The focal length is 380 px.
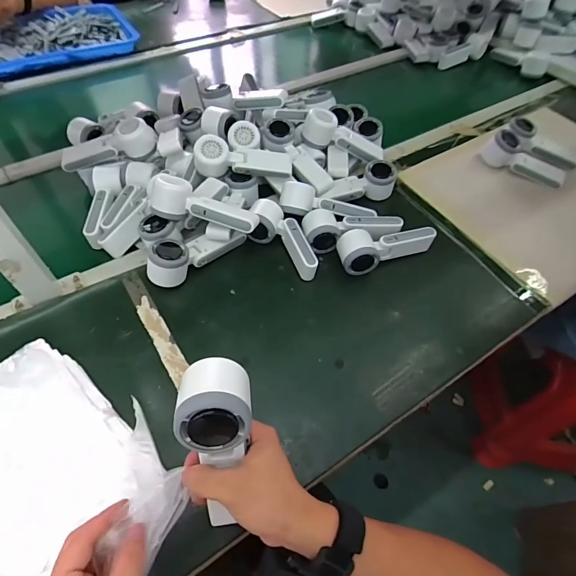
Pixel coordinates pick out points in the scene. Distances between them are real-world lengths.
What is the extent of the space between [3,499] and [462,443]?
1.157 m

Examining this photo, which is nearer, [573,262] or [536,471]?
[573,262]

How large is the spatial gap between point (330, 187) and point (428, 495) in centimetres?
96.7

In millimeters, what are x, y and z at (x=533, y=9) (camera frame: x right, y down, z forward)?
(637, -722, 995)

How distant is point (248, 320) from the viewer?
0.564m

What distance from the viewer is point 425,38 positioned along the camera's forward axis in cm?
105.7

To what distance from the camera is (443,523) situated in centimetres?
111.2

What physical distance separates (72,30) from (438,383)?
1.260m

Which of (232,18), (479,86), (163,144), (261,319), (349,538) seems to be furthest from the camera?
(232,18)

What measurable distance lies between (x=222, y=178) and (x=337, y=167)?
21.0cm

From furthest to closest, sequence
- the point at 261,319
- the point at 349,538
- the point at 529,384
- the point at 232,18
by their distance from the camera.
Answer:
the point at 232,18
the point at 529,384
the point at 261,319
the point at 349,538

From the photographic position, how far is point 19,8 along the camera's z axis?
3.328ft

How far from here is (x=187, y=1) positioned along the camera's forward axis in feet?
4.735

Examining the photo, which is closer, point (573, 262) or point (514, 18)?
point (573, 262)

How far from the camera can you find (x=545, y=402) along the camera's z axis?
0.877 metres

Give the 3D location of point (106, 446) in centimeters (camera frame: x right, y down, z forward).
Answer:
(-20.0, 17.5, 42.5)

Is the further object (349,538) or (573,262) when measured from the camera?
(573,262)

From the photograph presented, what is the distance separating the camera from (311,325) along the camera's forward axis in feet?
1.862

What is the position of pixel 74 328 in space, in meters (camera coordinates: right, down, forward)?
(-0.303, 0.057, 0.545)

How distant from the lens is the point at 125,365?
0.520 m

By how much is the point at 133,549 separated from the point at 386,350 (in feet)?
1.238

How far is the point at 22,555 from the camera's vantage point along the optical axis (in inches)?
14.56

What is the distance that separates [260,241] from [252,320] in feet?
0.475
